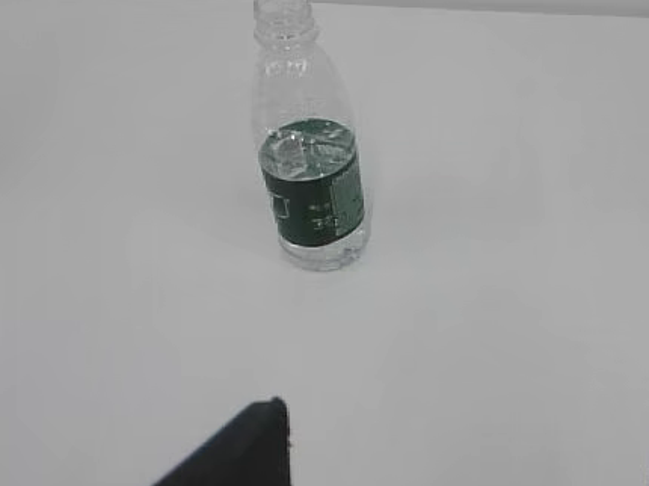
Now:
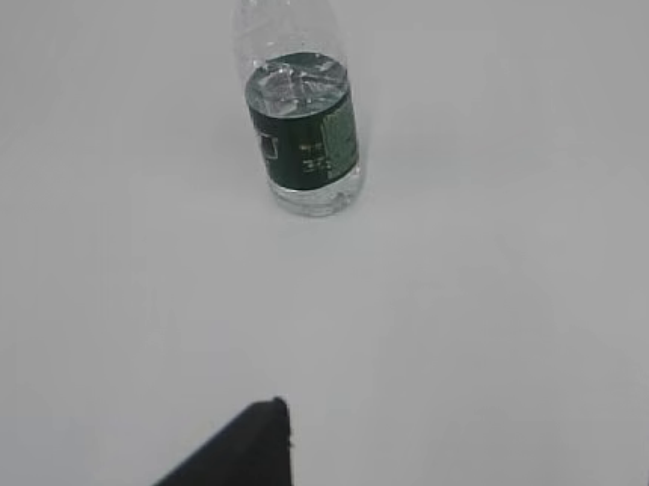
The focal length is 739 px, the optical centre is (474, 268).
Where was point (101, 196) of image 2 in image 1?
[121, 254]
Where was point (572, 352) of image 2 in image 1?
[568, 399]
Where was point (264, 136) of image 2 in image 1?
[276, 197]
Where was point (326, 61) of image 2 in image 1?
[336, 128]
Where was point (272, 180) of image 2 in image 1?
[283, 238]
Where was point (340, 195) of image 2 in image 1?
[347, 250]
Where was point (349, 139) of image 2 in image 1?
[356, 199]
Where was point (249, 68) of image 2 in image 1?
[263, 135]
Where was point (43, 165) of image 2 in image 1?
[66, 225]
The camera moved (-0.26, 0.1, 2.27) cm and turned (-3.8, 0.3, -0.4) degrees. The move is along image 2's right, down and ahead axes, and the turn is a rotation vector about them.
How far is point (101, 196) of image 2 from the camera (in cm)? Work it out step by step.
Match in image 1: (121, 254)
Lens distortion: small
Without the rotation = (121, 254) rotated by (3.8, -0.3, 0.4) degrees = (115, 202)
Parallax in x = 115 - 101 = 14 px
Pixels from centre = 115 - 474 = -359 px
Depth = (focal length * move right - pixels from centre * move ahead) / parallax = (739 * (-0.26) - (-359) * 2.27) / 14 = (-192.14 - (-814.93)) / 14 = 622.79 / 14 = 44.5 cm
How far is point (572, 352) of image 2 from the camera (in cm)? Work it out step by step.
Match in image 1: (568, 399)
Lens distortion: small
Without the rotation = (568, 399) rotated by (3.8, -0.3, 0.4) degrees = (562, 350)
Parallax in x = 562 - 572 = -10 px
Pixels from centre = 562 - 474 = 88 px
Depth = (focal length * move right - pixels from centre * move ahead) / parallax = (739 * (-0.26) - 88 * 2.27) / (-10) = (-192.14 - 199.76) / (-10) = -391.9 / (-10) = 39.2 cm
